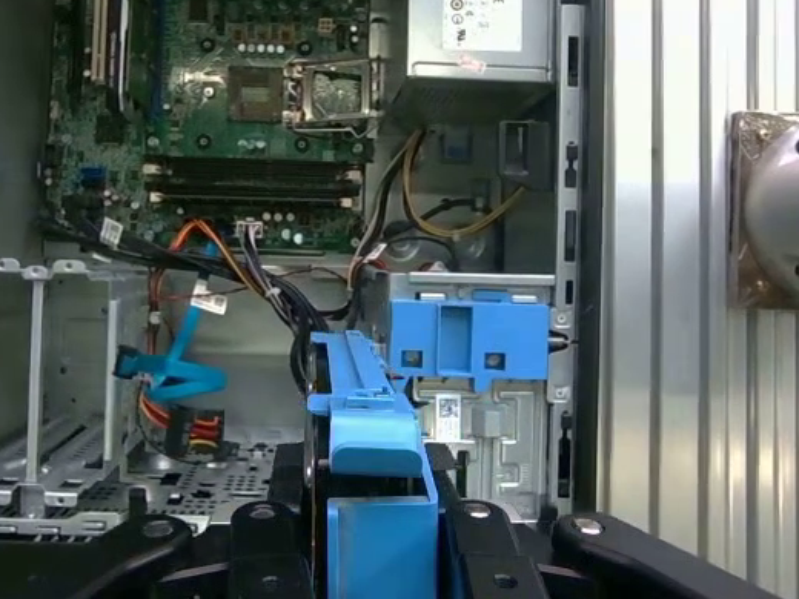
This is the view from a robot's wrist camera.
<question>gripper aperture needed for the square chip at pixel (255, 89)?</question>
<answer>Just about 41 mm.</answer>
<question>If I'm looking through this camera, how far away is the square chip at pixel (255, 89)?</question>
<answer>The depth is 465 mm.</answer>
